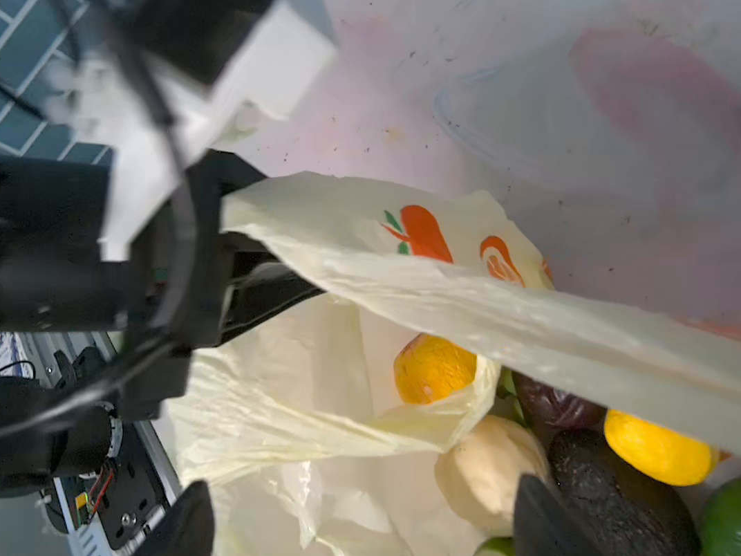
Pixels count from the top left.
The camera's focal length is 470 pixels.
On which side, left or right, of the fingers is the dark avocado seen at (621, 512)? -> right
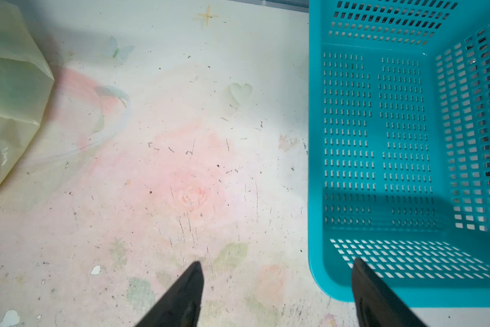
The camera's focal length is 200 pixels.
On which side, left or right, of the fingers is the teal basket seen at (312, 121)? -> right
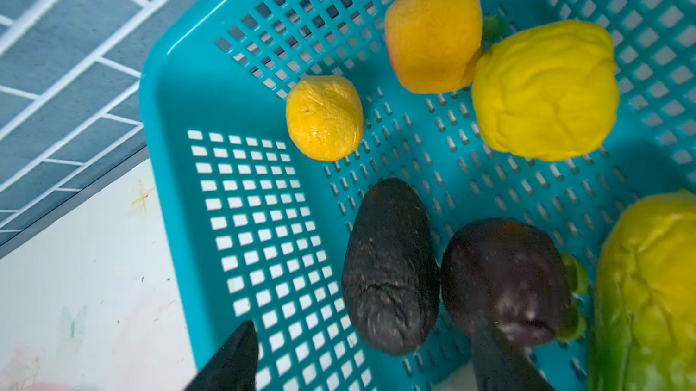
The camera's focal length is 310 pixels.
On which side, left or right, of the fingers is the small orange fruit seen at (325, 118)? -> left
